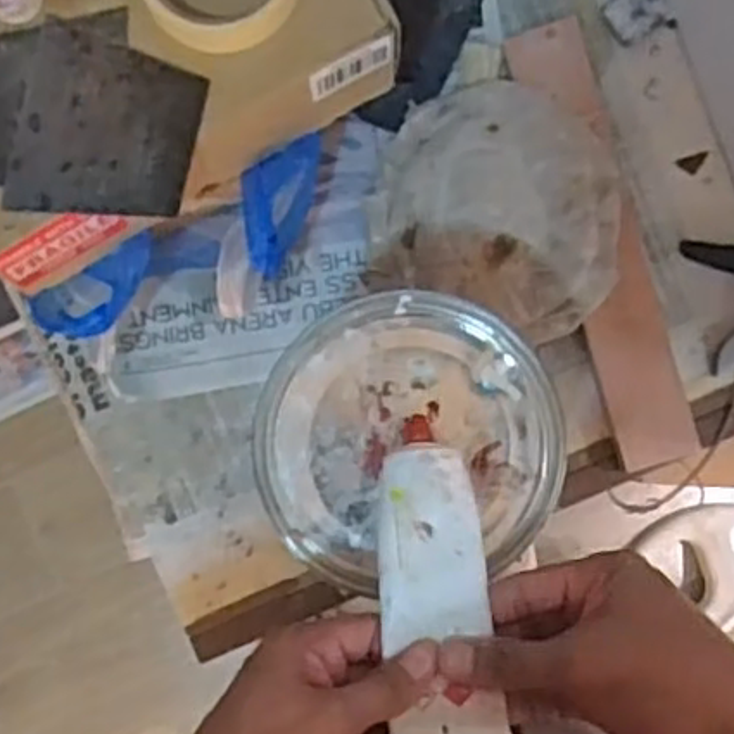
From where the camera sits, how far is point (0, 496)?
1.734 metres

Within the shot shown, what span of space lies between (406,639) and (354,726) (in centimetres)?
5.5

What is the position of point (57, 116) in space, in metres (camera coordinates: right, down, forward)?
(-0.174, -0.139, 0.588)

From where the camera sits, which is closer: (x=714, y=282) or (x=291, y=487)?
(x=291, y=487)

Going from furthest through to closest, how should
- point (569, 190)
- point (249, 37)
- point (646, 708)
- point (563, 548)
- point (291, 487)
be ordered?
point (563, 548)
point (569, 190)
point (249, 37)
point (291, 487)
point (646, 708)

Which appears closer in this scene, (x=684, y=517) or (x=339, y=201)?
(x=339, y=201)

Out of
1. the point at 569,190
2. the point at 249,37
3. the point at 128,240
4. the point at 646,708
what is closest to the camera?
the point at 646,708

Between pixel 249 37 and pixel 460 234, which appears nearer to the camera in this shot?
pixel 249 37

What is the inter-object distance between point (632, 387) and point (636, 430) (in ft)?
0.099

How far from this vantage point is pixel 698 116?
0.763 metres

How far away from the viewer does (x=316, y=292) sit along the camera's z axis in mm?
750

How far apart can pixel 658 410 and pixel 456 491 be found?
0.307m

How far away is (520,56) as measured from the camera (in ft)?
2.455

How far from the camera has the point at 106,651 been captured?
1731mm

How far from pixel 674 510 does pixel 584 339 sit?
1.066 metres

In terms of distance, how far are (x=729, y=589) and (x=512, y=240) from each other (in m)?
1.095

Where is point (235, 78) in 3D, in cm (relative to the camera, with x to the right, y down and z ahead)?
(-7.5, -16.1, 60.2)

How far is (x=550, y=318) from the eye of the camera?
2.411 ft

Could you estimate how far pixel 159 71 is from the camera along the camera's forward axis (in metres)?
0.591

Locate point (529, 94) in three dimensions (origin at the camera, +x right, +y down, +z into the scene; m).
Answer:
(0.110, -0.183, 0.736)

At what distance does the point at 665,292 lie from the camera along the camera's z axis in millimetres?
738

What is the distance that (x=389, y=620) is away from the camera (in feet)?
1.480

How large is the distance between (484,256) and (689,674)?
1.302ft
